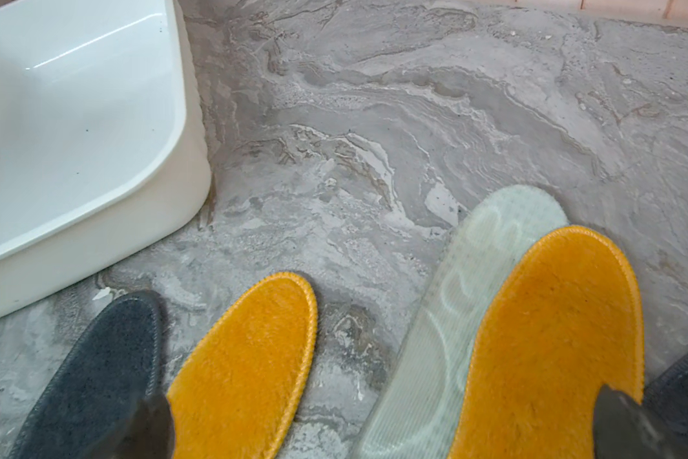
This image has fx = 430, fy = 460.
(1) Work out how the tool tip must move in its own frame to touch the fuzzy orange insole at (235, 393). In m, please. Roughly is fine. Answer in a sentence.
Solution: Move 0.09 m to the left, 0.13 m down and 0.11 m forward.
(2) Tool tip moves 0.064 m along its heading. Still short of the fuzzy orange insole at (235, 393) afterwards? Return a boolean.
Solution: true
